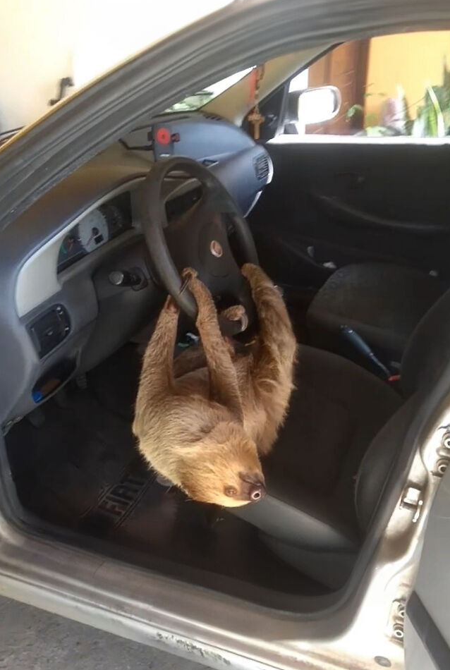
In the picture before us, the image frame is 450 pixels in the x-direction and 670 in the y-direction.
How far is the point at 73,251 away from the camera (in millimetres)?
1565

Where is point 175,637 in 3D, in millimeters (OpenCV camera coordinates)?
(-102, 621, 1253)

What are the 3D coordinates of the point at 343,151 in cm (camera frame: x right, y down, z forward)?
(49, -77, 253)

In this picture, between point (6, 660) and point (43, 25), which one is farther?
point (43, 25)

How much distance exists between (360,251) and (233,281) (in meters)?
1.28

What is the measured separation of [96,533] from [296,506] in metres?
0.70

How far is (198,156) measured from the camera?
2.21m

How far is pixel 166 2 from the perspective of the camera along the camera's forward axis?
3.65 m

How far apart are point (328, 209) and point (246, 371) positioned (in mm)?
1366

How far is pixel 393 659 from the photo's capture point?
107cm

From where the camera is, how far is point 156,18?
3.73 metres

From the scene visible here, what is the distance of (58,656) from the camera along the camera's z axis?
1649 mm

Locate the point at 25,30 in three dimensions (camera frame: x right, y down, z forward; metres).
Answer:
(-1.35, -2.06, 4.11)

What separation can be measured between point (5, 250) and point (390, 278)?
1.32m

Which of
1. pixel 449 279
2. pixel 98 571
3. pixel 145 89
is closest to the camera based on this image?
pixel 145 89

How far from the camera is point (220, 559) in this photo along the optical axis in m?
1.59

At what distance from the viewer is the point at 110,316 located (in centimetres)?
173

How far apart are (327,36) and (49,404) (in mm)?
1659

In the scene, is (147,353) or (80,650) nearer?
(147,353)

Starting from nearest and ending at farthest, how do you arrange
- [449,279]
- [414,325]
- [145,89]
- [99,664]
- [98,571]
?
[145,89]
[98,571]
[99,664]
[414,325]
[449,279]

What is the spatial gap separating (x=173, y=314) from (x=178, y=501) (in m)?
0.75

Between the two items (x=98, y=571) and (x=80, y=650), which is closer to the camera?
(x=98, y=571)

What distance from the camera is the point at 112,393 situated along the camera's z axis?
88.4 inches
